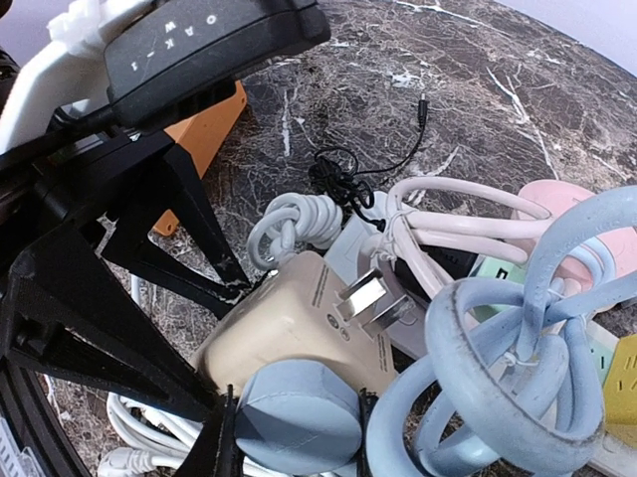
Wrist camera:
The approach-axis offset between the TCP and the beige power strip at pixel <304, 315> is 0.014 m.
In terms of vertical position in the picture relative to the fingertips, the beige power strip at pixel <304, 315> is further up.
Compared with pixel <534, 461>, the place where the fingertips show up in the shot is higher.
